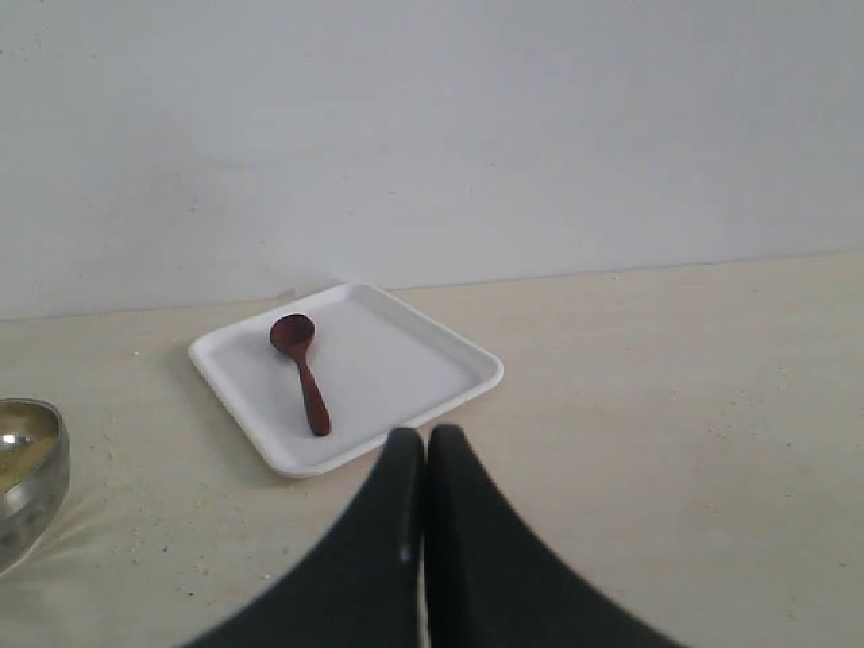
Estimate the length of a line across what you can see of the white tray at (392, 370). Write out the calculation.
Physical span ≈ 19.5 cm
Edges: (235, 419), (432, 319)
Apparent span = √((432 - 235)² + (419 - 319)²) = 221 px
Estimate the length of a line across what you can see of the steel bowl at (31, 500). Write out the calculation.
Physical span ≈ 9.3 cm
Edges: (35, 400), (35, 542)
Apparent span = 542 - 400 = 142 px
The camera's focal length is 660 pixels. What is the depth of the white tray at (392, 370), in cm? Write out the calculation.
Depth = focal length · physical span / apparent span = 660 · 19.5 / 221 = 58.2 cm
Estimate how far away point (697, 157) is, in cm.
62.9
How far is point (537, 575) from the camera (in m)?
0.073
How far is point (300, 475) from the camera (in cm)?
44.2
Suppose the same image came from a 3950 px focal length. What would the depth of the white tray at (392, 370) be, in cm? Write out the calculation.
Depth = focal length · physical span / apparent span = 3950 · 19.5 / 221 = 348.5 cm
